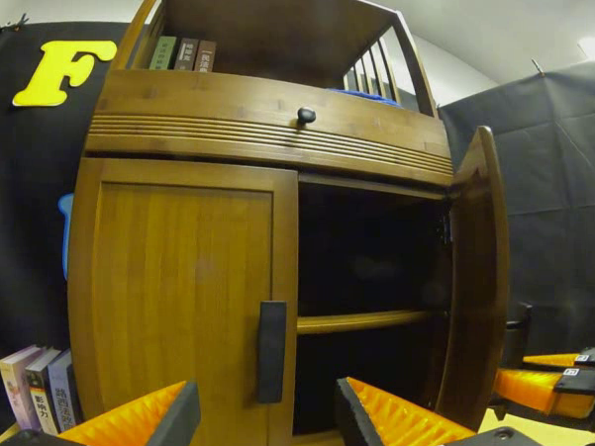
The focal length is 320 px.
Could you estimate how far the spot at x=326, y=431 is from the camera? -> 19.7 in
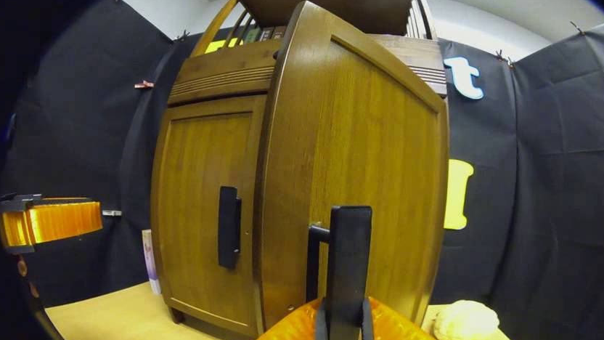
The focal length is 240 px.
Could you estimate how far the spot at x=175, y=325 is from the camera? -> 15.3 in
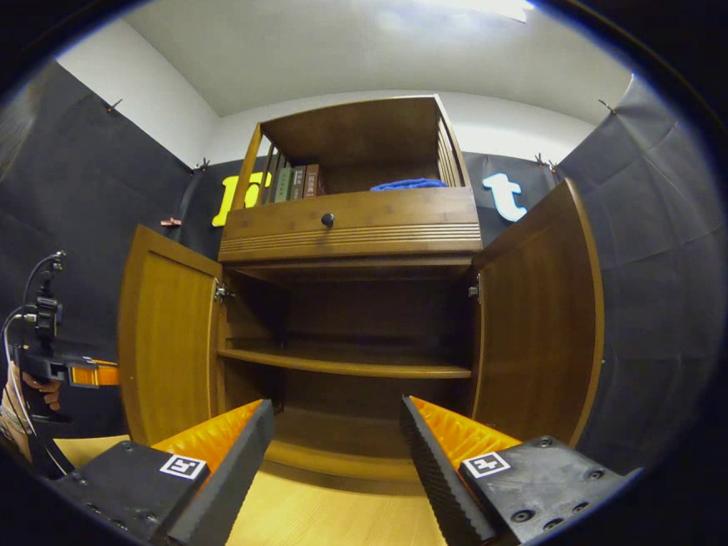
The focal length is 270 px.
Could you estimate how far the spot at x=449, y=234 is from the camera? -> 17.9 in
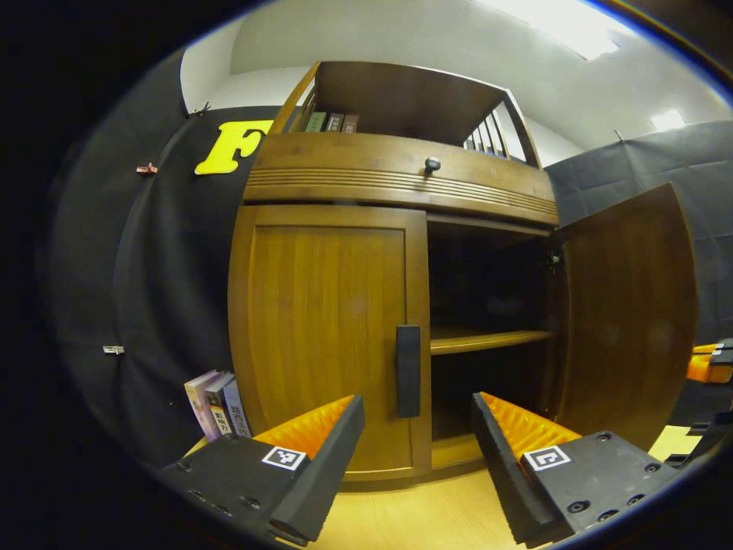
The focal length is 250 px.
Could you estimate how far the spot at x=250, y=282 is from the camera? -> 12.3 in
